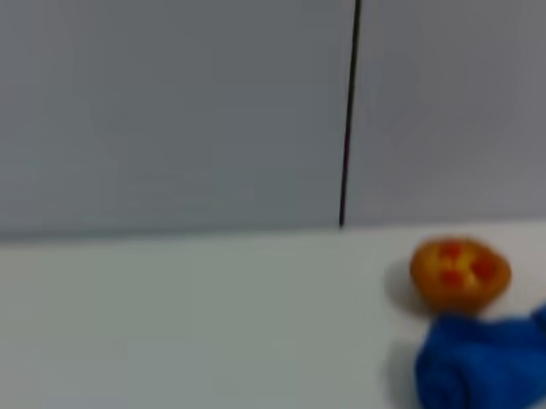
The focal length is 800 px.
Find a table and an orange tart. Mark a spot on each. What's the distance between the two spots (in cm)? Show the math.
Table: pixel (118, 399), depth ≈ 55.0 cm
Orange tart: pixel (459, 272), depth ≈ 57.2 cm
Gap in the image plane ≈ 25.4 cm
Depth gap = 57.2 - 55.0 = 2.2 cm
Distance = √(gap in the image plane² + depth gap²) = √(25.4² + 2.2²) = 25.5 cm
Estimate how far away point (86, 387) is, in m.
0.56
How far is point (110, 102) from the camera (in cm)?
60.8
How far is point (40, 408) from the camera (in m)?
0.55
